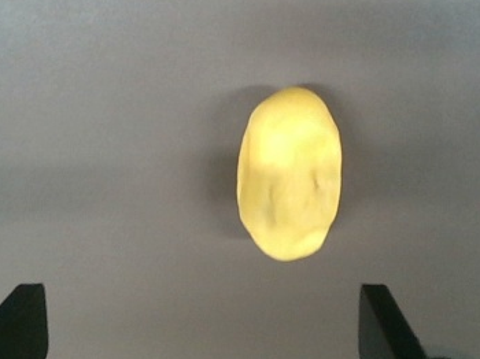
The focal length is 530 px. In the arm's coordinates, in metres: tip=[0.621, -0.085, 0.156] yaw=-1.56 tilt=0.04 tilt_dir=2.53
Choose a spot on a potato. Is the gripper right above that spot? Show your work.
Potato: at (290, 173)
Where the gripper would land: (225, 191)
Gap right in the picture ~ 0.034 m
Gap up in the picture ~ 0.024 m
Picture right, in the arm's axes = (cos(yaw), sin(yaw)) = (cos(-1.56), sin(-1.56)) = (0.011, -1.000)
Picture up, in the arm's axes = (-sin(yaw), cos(yaw)) = (1.000, 0.011)
Move = gap right * picture right + gap up * picture up = 0.034 * (0.011, -1.000) + 0.024 * (1.000, 0.011) = (0.024, -0.034) m
Target = tip + move = (0.621, -0.085) + (0.024, -0.034) = (0.645, -0.119) m
Length of the move = sqrt(0.024**2 + (-0.034)**2) = 0.042 m
Lined up (within 0.02 m)? 0.042 >= 0.02, so no
